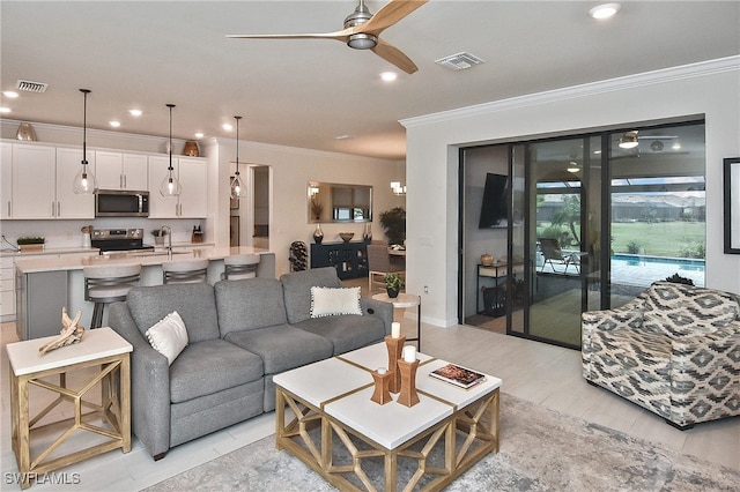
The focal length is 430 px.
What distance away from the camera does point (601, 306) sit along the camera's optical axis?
4406 mm

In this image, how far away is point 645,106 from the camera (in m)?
3.84

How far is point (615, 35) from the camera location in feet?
9.77

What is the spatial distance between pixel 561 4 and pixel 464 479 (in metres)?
2.78

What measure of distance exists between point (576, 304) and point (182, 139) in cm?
644

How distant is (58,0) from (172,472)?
2.82 meters

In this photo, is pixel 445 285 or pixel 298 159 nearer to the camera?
pixel 445 285

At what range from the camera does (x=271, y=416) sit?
121 inches

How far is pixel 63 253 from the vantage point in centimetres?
586

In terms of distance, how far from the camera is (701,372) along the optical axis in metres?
2.85

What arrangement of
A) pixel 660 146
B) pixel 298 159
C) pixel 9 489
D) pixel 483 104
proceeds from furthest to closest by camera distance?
pixel 298 159 > pixel 483 104 > pixel 660 146 > pixel 9 489

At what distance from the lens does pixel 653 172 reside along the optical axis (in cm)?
409

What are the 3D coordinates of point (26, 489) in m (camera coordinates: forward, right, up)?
(2.23, -1.77, -1.25)

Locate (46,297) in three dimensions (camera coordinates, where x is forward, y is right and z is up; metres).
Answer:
(4.24, -3.17, -0.50)

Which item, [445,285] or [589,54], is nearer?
[589,54]

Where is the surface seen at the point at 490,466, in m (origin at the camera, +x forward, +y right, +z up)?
(2.47, 0.69, -1.26)

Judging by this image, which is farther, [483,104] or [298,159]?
[298,159]

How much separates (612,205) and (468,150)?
1.90m

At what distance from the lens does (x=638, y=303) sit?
147 inches

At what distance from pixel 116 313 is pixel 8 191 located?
4.06 meters

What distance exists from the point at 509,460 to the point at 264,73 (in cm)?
354

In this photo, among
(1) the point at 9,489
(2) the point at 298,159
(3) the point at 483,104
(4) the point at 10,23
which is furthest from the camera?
(2) the point at 298,159

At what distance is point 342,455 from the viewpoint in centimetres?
257
